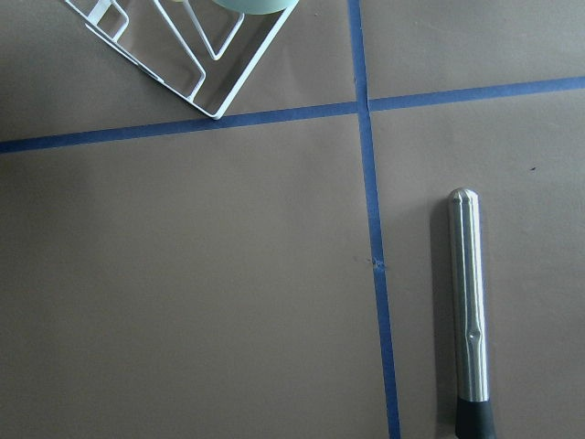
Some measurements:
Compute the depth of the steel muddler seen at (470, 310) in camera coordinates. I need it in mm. 345 mm
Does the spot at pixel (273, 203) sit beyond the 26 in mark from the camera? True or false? False
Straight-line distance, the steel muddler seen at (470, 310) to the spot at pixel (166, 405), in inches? 10.6 in
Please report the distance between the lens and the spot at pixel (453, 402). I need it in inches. 14.4 in
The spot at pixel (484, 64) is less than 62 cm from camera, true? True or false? True
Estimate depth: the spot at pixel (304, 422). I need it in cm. 37.0 cm
